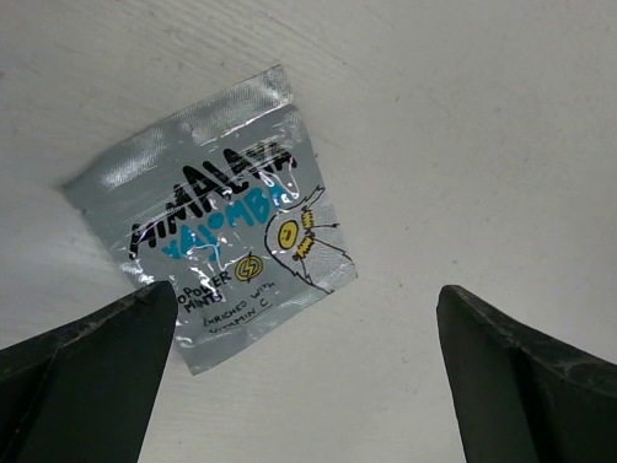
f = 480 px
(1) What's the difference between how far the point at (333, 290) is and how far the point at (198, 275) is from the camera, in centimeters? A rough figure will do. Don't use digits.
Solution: Four centimetres
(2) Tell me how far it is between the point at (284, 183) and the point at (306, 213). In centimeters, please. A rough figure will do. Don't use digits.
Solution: Two centimetres
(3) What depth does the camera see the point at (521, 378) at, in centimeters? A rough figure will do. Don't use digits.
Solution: Nine centimetres
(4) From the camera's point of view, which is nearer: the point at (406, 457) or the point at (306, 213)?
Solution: The point at (306, 213)
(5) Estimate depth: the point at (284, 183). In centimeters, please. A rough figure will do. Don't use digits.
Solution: Twenty centimetres
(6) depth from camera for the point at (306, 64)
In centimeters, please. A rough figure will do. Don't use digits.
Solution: Nineteen centimetres
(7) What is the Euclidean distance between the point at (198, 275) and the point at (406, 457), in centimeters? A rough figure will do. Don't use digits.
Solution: Twenty-two centimetres
